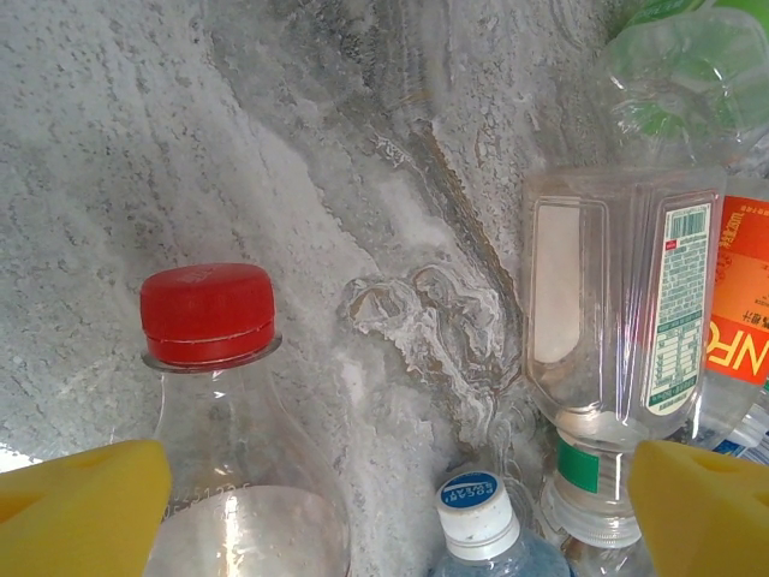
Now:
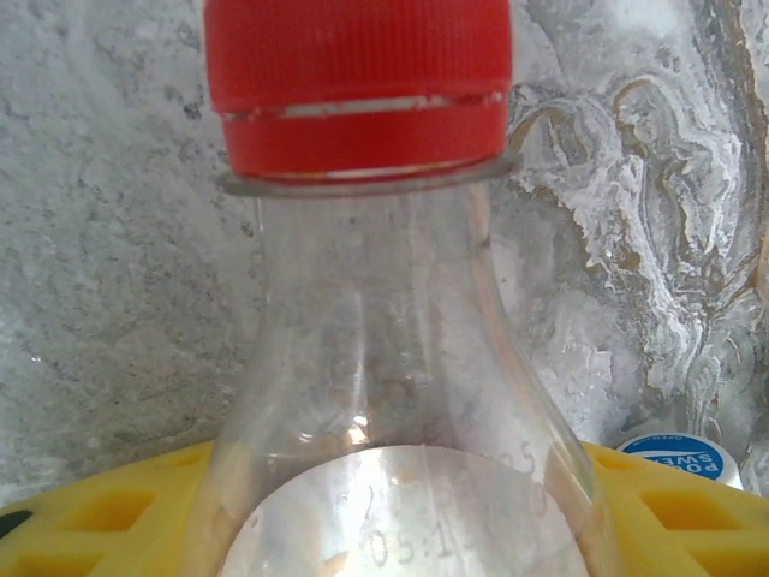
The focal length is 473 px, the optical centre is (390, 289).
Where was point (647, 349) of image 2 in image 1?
[455, 417]
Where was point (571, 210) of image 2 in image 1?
[393, 341]
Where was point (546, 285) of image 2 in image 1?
[381, 384]
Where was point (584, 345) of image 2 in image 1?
[411, 418]
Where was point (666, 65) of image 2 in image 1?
[442, 258]
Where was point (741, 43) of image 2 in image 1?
[487, 243]
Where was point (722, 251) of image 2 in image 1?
[498, 354]
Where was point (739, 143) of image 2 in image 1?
[496, 293]
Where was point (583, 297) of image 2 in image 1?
[407, 389]
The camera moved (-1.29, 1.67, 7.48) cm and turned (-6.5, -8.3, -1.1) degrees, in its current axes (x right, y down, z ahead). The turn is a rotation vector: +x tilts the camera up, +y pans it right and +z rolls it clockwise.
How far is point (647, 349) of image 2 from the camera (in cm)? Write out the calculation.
Match in image 1: (455, 417)
Lens distortion: small
Without the rotation = (455, 417) rotated by (6.5, 8.3, 1.1) degrees = (522, 366)
Shift in x = 522 - 647 = -125 px
Pixels from centre = 522 - 390 = 132 px
Depth = (focal length · move right - pixels from centre · move ahead) / shift = (473 · (-1.29) - 132 · 7.48) / (-125) = (-610.17 - 987.36) / (-125) = -1597.53 / (-125) = 12.8 cm
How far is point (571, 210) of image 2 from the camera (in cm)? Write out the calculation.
Match in image 1: (393, 341)
Lens distortion: small
Without the rotation = (393, 341) rotated by (6.5, 8.3, 1.1) degrees = (461, 288)
Shift in x = 461 - 571 = -110 px
Pixels from centre = 461 - 390 = 71 px
Depth = (focal length · move right - pixels from centre · move ahead) / shift = (473 · (-1.29) - 71 · 7.48) / (-110) = (-610.17 - 531.08) / (-110) = -1141.25 / (-110) = 10.4 cm
